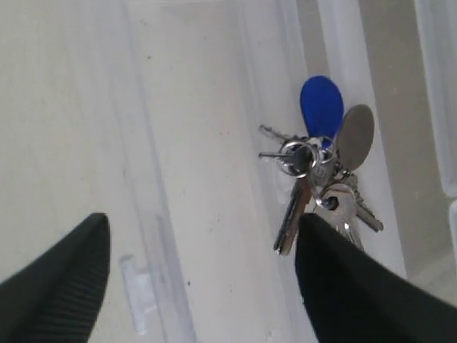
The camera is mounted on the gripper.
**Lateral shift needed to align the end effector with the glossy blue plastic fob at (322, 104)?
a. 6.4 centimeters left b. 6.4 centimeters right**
b

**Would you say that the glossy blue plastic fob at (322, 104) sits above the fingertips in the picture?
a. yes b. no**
a

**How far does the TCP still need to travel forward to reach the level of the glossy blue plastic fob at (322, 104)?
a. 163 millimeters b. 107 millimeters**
b

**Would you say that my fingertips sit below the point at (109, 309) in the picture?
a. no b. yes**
a

